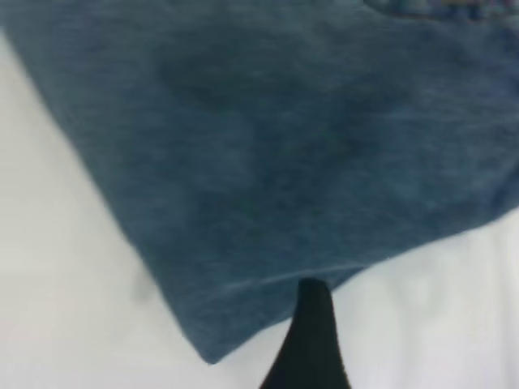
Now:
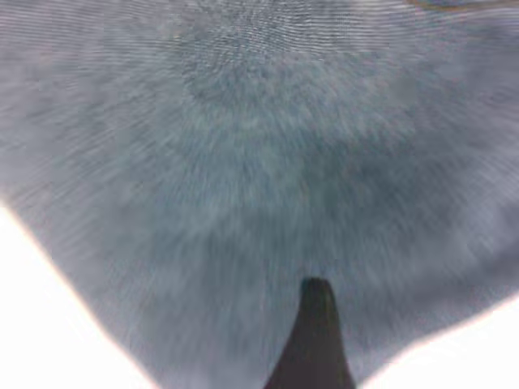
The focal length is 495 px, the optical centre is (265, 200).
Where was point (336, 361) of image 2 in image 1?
on the gripper
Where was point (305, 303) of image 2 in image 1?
on the gripper
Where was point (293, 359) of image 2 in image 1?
on the gripper
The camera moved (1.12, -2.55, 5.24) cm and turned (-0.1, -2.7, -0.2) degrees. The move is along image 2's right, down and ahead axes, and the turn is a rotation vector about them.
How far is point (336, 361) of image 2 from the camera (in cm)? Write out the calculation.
Same point in image 1: it moves with the camera, so can't triangulate
Depth ~ 8.9 cm
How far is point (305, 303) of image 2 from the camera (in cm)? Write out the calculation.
Same point in image 1: it moves with the camera, so can't triangulate
Depth ~ 11.2 cm
